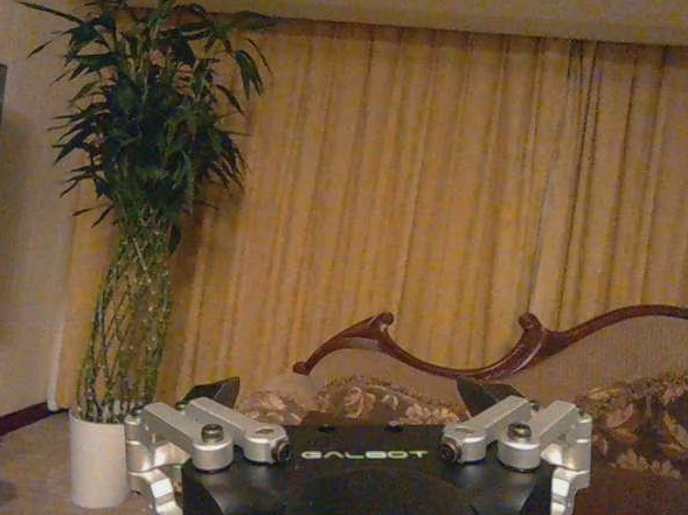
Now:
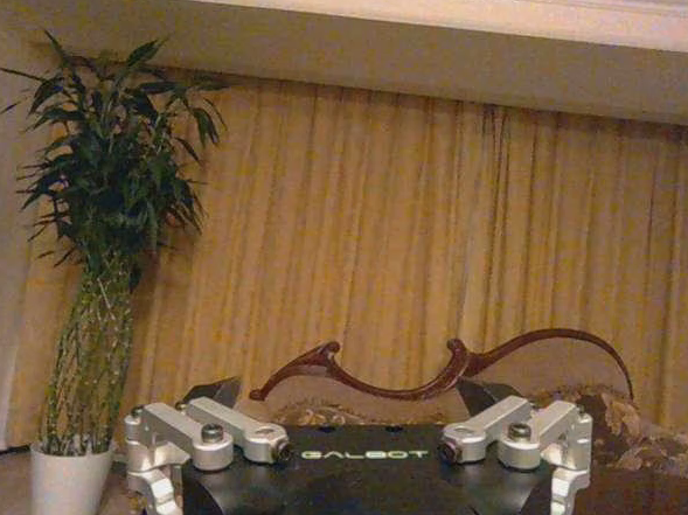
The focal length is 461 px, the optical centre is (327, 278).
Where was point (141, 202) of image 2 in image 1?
[178, 156]
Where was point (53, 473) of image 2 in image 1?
[91, 440]
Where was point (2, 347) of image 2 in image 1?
[50, 309]
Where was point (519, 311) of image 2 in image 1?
[604, 283]
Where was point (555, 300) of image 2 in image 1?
[648, 272]
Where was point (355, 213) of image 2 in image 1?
[414, 170]
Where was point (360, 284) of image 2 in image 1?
[418, 250]
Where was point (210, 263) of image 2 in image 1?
[255, 225]
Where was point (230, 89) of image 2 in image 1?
[277, 29]
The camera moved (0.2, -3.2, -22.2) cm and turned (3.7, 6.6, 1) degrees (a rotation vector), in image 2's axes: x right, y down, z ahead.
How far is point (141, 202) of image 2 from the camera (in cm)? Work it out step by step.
Match in image 1: (178, 156)
Lens distortion: small
Without the rotation = (178, 156) rotated by (-3.7, -6.6, -1) degrees = (118, 186)
Disparity in x = 118 - 141 = -23 px
Pixels from centre = 118 - 327 = -209 px
Depth = (focal length * move right - pixels from centre * move ahead) / disparity = (461 * 0.2 - (-209) * (-22.2)) / (-23) = (92.2 - 4639.8) / (-23) = -4547.6 / (-23) = 197.7 cm
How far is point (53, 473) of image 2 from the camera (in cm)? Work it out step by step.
Match in image 1: (91, 440)
Lens distortion: small
Without the rotation = (91, 440) rotated by (-3.7, -6.6, -1) degrees = (15, 492)
Disparity in x = 15 - 53 = -38 px
Pixels from centre = 15 - 327 = -312 px
Depth = (focal length * move right - pixels from centre * move ahead) / disparity = (461 * 0.2 - (-312) * (-22.2)) / (-38) = (92.2 - 6926.4) / (-38) = -6834.2 / (-38) = 179.8 cm
